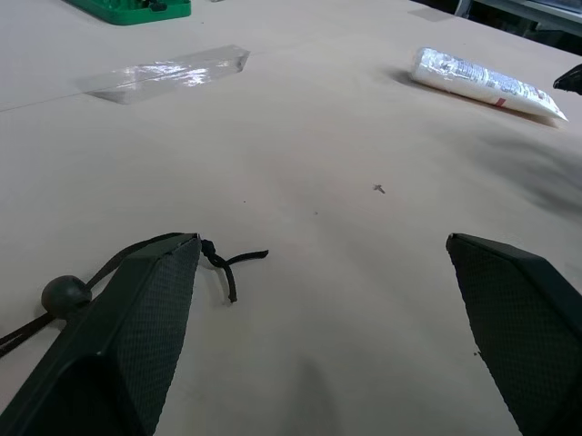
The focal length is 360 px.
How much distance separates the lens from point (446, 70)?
358 mm

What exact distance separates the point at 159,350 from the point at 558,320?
74 millimetres

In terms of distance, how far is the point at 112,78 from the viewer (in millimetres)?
276

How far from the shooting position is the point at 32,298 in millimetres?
135

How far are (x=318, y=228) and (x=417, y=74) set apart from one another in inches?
10.18

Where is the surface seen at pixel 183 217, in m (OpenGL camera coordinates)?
(-0.053, 0.001, -0.177)

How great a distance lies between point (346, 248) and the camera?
177 millimetres

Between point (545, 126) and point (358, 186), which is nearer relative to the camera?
point (358, 186)

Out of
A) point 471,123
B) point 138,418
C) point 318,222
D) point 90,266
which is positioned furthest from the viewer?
point 471,123

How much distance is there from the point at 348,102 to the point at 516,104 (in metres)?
0.178

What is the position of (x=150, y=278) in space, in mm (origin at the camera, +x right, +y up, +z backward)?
(-27, -11, -69)

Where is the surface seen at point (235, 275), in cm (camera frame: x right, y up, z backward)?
(-2.4, -2.4, -15.6)

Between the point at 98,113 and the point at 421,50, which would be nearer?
the point at 98,113

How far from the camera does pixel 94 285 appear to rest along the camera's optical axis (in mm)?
141

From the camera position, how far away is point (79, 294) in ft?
0.434

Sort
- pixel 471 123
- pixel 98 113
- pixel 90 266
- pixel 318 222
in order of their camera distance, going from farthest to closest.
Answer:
1. pixel 471 123
2. pixel 98 113
3. pixel 318 222
4. pixel 90 266

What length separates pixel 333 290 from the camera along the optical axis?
156mm

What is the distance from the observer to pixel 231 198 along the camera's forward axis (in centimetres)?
19.2

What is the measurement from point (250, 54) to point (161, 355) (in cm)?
33.6

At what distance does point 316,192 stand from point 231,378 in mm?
117

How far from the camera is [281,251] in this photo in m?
0.170

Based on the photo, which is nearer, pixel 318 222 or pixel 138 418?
pixel 138 418

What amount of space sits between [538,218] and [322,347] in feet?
0.572
